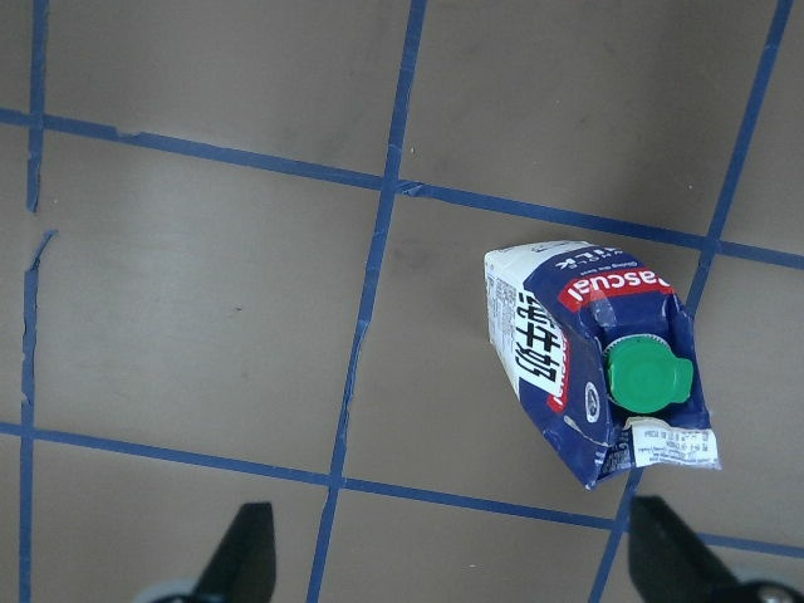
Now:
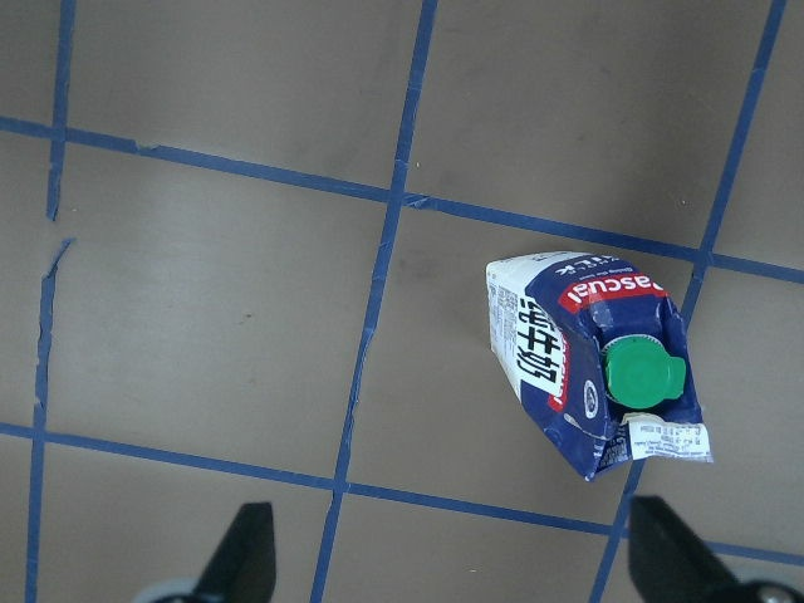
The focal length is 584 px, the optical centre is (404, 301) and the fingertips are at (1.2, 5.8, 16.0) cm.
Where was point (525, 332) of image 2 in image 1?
[524, 328]
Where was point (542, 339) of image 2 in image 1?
[541, 336]
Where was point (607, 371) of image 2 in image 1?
[609, 374]
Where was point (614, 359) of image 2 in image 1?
[617, 361]
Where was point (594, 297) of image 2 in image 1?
[596, 294]
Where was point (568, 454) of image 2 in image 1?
[568, 458]
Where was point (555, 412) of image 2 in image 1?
[555, 413]
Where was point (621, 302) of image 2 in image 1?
[624, 299]
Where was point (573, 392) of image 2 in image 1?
[574, 393]
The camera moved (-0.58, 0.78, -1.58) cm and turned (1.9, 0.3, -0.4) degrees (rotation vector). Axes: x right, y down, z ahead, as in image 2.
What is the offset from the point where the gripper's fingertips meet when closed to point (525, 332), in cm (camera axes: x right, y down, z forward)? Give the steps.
Same point in image 1: (524, 328)
Lens distortion: small
Without the rotation = (524, 328) rotated by (-1.9, -0.3, 0.4) degrees = (521, 348)
Shift in y = 348 - 332 = 16 px
Pixels from centre = 348 - 301 = 47 px
Depth = (focal length · move down - pixels from centre · move ahead) / shift = (584 · 0.78 - 47 · (-1.58)) / 16 = (455.52 - (-74.26)) / 16 = 529.78 / 16 = 33.1 cm
Right of the camera = (x - centre x) · depth / focal length = (525 - 404) · 33.1 / 584 = 6.9 cm
Down from the camera = (y - centre y) · depth / focal length = (332 - 301) · 33.1 / 584 = 1.8 cm
From the fingertips = (right, down, depth) - fingertips = (6.9, 1.8, 33.1) - (1.2, 5.8, 16.0) = (5.7, -4.0, 17.1) cm
Between the fingers? no
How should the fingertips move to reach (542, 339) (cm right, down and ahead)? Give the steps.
Same point in image 1: (541, 336)
Lens distortion: small
Without the rotation = (541, 336) rotated by (-1.9, -0.3, 0.4) degrees = (538, 356)
Shift in y = 356 - 339 = 17 px
Pixels from centre = 356 - 301 = 55 px
Depth = (focal length · move down - pixels from centre · move ahead) / shift = (584 · 0.78 - 55 · (-1.58)) / 17 = (455.52 - (-86.9)) / 17 = 542.42 / 17 = 31.9 cm
Right of the camera = (x - centre x) · depth / focal length = (542 - 404) · 31.9 / 584 = 7.5 cm
Down from the camera = (y - centre y) · depth / focal length = (339 - 301) · 31.9 / 584 = 2.1 cm
From the fingertips = (right, down, depth) - fingertips = (7.5, 2.1, 31.9) - (1.2, 5.8, 16.0) = (6.3, -3.7, 15.9) cm
Between the fingers? no
